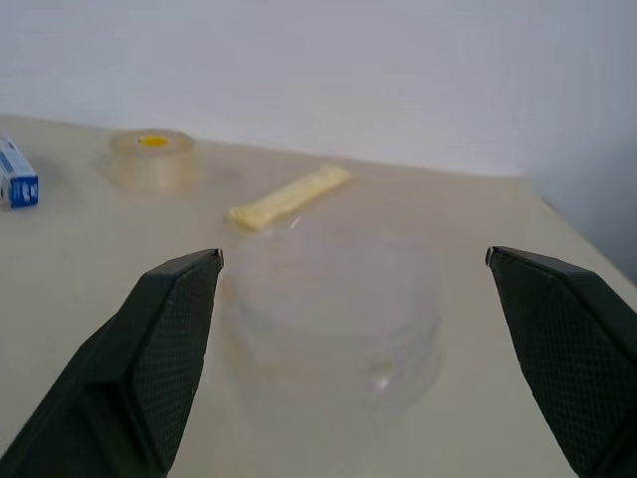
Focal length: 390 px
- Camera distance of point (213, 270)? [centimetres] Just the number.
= 9.6
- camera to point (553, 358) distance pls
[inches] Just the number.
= 2.9
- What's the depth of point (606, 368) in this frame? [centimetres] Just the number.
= 6.1
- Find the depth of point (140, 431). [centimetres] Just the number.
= 6.1
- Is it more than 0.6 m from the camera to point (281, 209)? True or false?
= false
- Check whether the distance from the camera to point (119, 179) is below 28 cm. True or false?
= false
